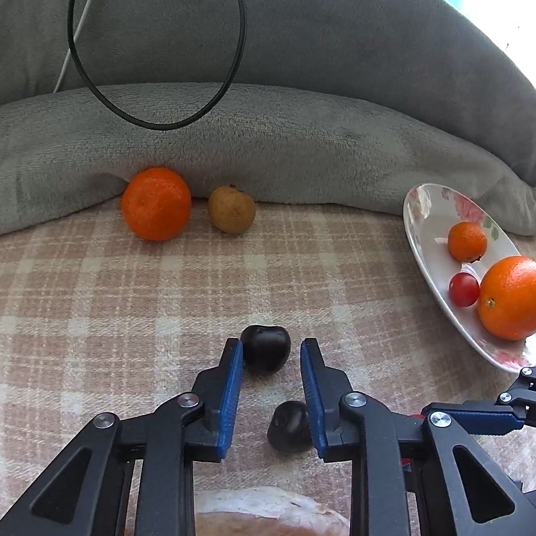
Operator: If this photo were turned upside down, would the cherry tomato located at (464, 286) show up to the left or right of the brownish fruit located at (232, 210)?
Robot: Left.
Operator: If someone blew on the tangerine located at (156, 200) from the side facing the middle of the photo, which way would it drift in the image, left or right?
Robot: Left.
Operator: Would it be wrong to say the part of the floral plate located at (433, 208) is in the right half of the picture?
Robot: No.
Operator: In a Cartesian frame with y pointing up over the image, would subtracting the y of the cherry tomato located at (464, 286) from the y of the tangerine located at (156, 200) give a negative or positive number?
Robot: Positive.
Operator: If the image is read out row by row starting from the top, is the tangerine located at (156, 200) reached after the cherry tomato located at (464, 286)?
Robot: No.
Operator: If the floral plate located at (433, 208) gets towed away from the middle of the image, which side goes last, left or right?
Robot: Left.
